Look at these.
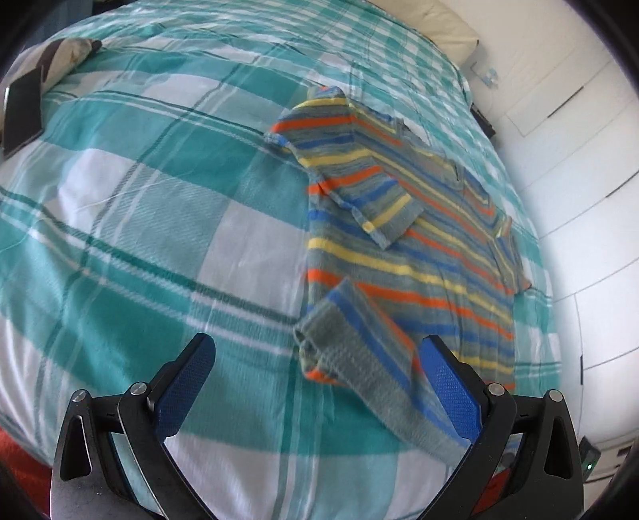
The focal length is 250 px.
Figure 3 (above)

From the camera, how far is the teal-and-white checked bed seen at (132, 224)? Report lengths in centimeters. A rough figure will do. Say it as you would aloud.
Fourteen centimetres.
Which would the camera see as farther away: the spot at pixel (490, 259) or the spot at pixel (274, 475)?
The spot at pixel (490, 259).
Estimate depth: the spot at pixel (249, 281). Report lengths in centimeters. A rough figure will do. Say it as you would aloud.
Seventeen centimetres.
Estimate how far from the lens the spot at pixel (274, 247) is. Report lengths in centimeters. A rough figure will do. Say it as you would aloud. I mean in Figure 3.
Nineteen centimetres.
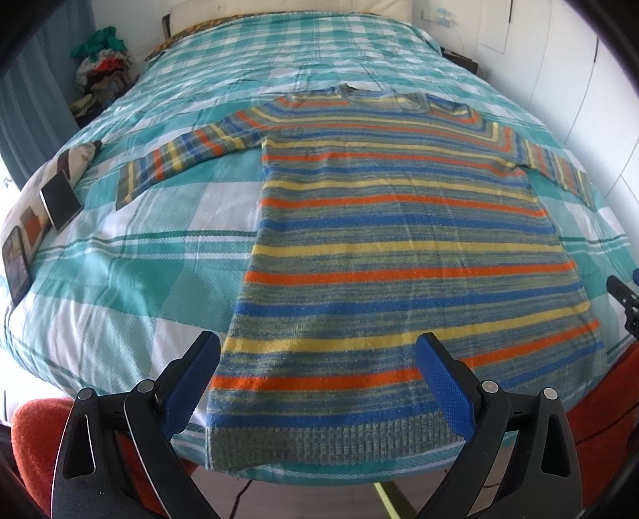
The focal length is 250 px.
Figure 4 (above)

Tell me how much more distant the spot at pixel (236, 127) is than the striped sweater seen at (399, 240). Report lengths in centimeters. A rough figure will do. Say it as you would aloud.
Thirteen centimetres.
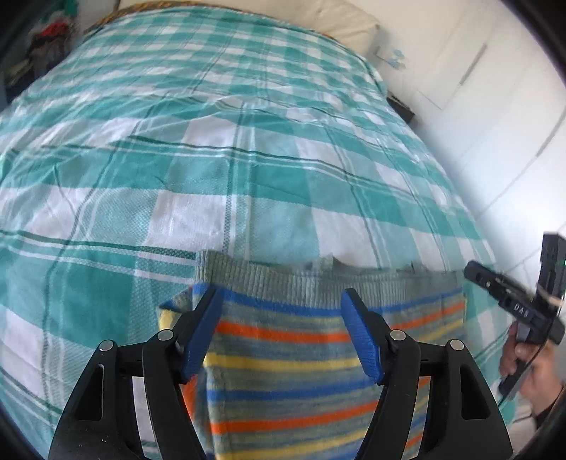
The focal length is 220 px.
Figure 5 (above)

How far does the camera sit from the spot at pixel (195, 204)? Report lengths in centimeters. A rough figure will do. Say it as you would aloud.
Twenty-one centimetres.
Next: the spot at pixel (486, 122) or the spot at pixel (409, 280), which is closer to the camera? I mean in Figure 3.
The spot at pixel (409, 280).
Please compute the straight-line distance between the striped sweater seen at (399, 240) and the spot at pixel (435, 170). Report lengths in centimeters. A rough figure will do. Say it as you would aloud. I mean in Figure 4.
Twelve centimetres.
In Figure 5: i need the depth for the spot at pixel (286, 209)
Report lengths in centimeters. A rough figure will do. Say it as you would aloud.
Twenty-four centimetres.
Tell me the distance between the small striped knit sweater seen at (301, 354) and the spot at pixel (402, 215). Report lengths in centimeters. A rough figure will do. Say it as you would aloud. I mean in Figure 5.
Twenty-eight centimetres.
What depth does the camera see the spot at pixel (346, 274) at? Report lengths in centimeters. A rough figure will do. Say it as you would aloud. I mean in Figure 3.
Twenty centimetres.
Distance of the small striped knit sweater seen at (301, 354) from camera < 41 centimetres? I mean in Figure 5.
Yes.
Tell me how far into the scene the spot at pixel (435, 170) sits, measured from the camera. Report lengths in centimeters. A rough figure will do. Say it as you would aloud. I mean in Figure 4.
Twenty-five centimetres.
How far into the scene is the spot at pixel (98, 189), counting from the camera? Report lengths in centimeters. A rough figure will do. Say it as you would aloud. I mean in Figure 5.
Eighteen centimetres.
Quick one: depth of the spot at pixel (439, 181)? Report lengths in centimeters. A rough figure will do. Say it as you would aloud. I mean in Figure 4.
Twenty-four centimetres.
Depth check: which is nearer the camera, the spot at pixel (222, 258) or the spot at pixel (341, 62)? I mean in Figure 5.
The spot at pixel (222, 258).
